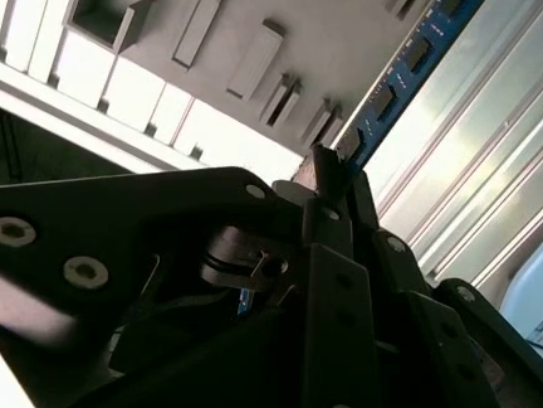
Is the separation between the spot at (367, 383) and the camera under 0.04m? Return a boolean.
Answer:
False
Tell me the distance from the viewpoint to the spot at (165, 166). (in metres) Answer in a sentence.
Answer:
The spot at (165, 166) appears at a camera distance of 0.416m.
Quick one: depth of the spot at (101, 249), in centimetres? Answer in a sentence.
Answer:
The z-distance from the camera to the spot at (101, 249) is 8.0cm.
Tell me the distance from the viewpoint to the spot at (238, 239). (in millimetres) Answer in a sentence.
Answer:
The spot at (238, 239) is at a depth of 109mm.
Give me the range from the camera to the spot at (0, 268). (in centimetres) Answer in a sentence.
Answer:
The spot at (0, 268) sits 7.0cm from the camera.
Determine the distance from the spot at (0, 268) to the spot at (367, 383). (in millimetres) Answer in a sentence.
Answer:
The real-world distance between the spot at (0, 268) and the spot at (367, 383) is approximately 55mm.
